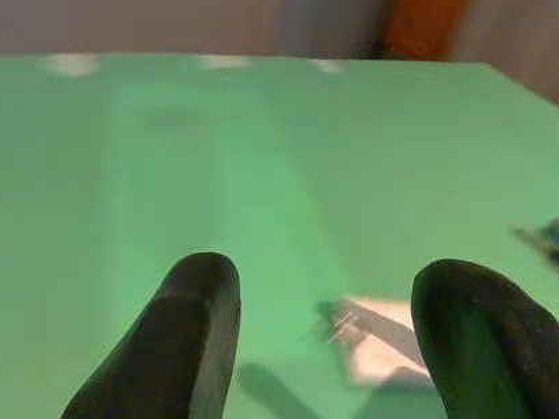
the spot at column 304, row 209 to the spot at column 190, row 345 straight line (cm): 28
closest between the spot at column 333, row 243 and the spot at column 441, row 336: spot at column 441, row 336
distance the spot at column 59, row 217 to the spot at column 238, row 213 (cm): 10
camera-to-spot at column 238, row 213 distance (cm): 33
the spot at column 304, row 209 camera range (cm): 35
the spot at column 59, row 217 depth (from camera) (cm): 30
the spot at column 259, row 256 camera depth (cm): 30
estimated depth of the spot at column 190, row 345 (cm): 7
